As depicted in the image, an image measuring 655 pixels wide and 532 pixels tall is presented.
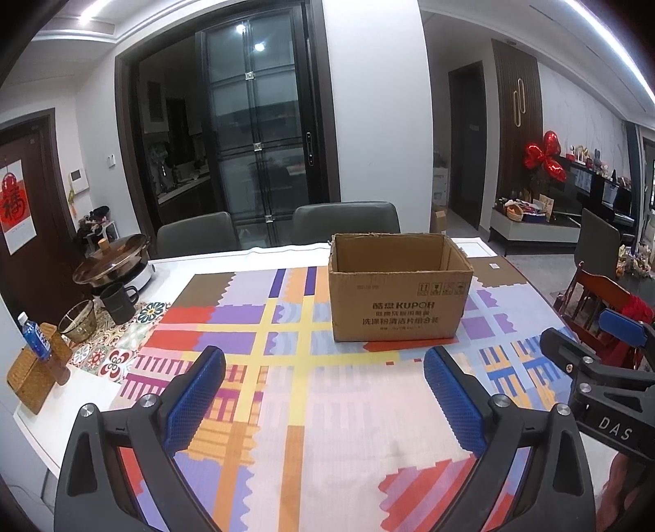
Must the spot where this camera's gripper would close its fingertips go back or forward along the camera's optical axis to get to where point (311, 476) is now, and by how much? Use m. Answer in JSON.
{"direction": "forward", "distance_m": 0.120}

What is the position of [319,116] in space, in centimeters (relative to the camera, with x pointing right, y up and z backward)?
(-2.7, 96.7, -128.3)

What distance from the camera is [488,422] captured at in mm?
58

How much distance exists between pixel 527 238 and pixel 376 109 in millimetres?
1994

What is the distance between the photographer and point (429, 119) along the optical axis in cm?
120.4

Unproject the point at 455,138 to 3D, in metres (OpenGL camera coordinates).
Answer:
(1.876, 1.993, -2.834)

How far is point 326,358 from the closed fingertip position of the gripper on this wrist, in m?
0.32

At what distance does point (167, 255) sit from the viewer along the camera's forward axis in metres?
0.92

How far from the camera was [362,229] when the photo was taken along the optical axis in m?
0.85

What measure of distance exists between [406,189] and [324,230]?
0.88 m

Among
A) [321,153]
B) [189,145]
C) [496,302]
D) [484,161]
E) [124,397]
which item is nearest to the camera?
[124,397]

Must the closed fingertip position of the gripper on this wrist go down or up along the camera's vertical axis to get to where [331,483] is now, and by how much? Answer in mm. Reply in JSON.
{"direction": "down", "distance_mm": 225}

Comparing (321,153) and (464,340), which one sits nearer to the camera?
(464,340)

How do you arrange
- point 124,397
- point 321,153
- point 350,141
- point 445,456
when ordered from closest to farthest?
point 445,456, point 124,397, point 350,141, point 321,153

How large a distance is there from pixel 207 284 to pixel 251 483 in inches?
22.09

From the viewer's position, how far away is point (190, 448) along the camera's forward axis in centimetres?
27.7

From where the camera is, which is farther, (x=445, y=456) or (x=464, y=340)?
(x=464, y=340)

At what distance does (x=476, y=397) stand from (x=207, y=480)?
0.36 metres

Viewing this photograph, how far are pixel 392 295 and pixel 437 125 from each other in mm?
4053

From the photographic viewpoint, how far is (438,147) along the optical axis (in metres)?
3.32

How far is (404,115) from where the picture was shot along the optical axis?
120.6 cm

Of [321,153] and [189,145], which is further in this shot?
[189,145]

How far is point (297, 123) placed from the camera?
4.443 feet

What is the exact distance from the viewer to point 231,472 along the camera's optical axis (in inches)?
9.88

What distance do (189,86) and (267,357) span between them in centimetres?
409.3

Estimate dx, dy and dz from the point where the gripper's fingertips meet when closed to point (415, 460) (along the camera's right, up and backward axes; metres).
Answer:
(0.121, -0.206, -0.122)

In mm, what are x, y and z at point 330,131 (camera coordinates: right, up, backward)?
(38, 853, -1285)
